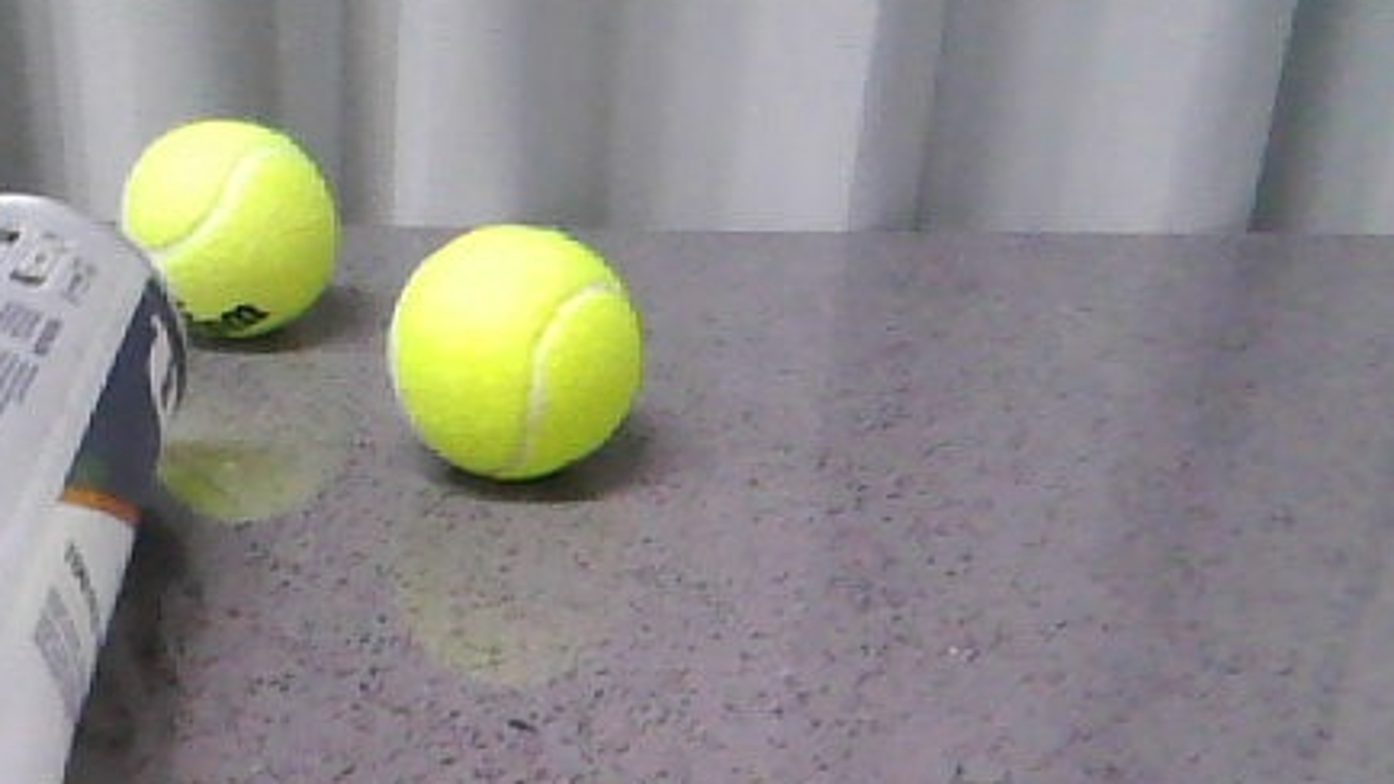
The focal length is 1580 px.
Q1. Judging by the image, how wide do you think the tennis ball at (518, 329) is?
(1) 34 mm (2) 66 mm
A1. 2

